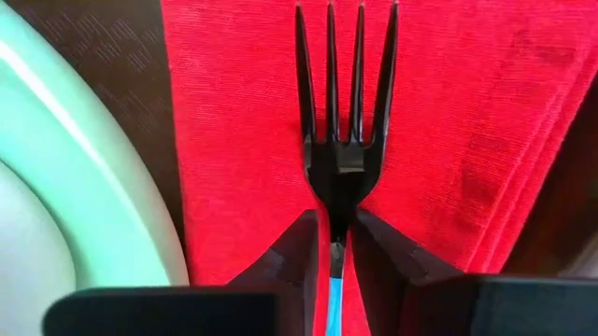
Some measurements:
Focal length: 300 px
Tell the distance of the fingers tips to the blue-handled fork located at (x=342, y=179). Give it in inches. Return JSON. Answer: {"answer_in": 0.8}
